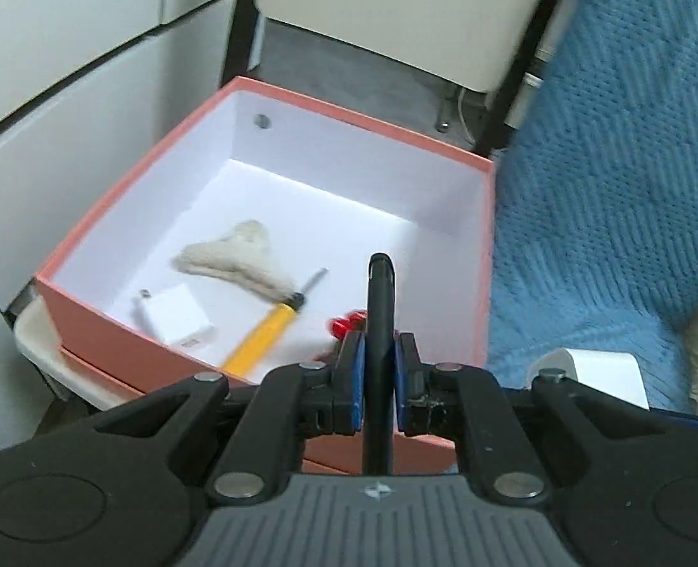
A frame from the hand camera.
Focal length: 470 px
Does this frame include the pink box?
yes
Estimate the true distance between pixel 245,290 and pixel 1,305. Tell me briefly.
Measured point to point, pixel 245,290 and pixel 1,305 are 31.9cm apart.
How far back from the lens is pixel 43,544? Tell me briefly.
Measured from the camera, pixel 43,544 is 4.5cm away.
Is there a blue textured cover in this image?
yes
